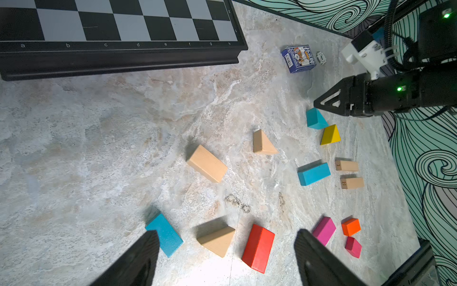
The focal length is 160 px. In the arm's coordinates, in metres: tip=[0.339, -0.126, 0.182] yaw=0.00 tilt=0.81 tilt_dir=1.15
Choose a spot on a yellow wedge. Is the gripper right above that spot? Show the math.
Yellow wedge: pixel (330, 135)
Where the gripper would land: (182, 207)
Offset right in the picture ~ 0.347 m
Offset up in the picture ~ 0.145 m
Picture right, in the arm's axes = (cos(yaw), sin(yaw)) = (cos(0.00), sin(0.00)) = (1.000, 0.000)
Picture up, in the arm's axes = (-sin(yaw), cos(yaw)) = (0.000, 1.000)
Move = offset right * picture right + offset up * picture up = 0.347 * (1.000, 0.000) + 0.145 * (0.000, 1.000) = (0.347, 0.145) m
Target = tip + move = (0.339, -0.126) + (0.347, 0.145) = (0.686, 0.019) m
Length of the move = sqrt(0.347**2 + 0.145**2) = 0.376 m
Lined up (within 0.02 m)? 0.376 >= 0.02, so no
